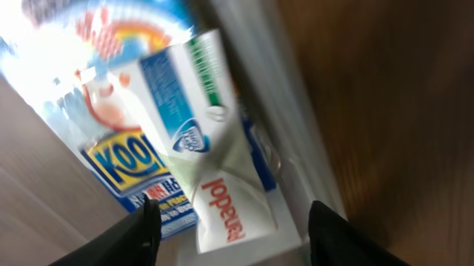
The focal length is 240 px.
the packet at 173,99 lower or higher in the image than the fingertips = Higher.
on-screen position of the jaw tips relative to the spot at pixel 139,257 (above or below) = Above.
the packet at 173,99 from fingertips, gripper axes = Left by 3.6 cm, then up by 3.1 cm, then forward by 6.2 cm.
